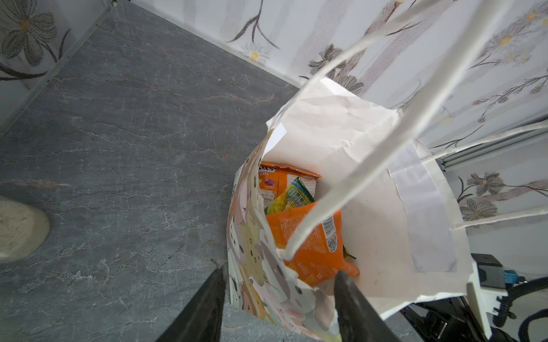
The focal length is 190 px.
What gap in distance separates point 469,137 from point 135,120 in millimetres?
1043

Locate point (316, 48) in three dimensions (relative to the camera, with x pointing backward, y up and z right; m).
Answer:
(-0.500, 0.295, 0.094)

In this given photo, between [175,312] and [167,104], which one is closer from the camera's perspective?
[175,312]

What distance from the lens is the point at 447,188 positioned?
207 millimetres

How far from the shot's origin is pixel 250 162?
0.517ft

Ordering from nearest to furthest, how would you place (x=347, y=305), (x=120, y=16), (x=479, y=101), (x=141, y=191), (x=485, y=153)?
(x=347, y=305) → (x=141, y=191) → (x=120, y=16) → (x=479, y=101) → (x=485, y=153)

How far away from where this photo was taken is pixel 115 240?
0.882ft

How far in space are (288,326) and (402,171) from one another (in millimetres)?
201

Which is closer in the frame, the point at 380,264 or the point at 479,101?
the point at 380,264

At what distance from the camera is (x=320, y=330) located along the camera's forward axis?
10.2 cm

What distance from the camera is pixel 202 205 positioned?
1.092 feet

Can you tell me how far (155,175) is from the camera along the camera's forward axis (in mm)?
317

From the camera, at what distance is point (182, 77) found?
15.85 inches

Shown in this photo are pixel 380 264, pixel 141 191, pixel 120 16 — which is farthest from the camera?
pixel 120 16

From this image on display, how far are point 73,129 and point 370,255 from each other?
0.467m

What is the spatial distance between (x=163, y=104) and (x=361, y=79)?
0.520m

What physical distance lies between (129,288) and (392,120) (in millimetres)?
390

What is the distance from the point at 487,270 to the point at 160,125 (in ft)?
1.739

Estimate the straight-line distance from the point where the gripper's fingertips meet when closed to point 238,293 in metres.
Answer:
0.182

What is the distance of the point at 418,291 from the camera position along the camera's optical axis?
18.6 centimetres

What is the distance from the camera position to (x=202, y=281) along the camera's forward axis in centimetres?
29.6

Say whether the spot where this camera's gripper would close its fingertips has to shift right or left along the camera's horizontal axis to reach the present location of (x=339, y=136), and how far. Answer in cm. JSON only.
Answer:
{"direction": "right", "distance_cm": 7.8}

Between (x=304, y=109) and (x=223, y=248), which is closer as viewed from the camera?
(x=304, y=109)

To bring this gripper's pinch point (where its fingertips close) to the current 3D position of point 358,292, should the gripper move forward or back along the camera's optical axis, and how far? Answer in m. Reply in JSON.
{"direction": "back", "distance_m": 0.017}

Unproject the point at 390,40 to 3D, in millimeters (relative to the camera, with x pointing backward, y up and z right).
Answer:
(-471, 296, 271)

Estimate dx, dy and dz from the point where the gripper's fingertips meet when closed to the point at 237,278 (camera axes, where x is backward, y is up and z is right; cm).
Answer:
(-13.2, -7.0, -4.9)

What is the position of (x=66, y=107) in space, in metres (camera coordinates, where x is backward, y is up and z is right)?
(-0.297, 0.089, -0.333)
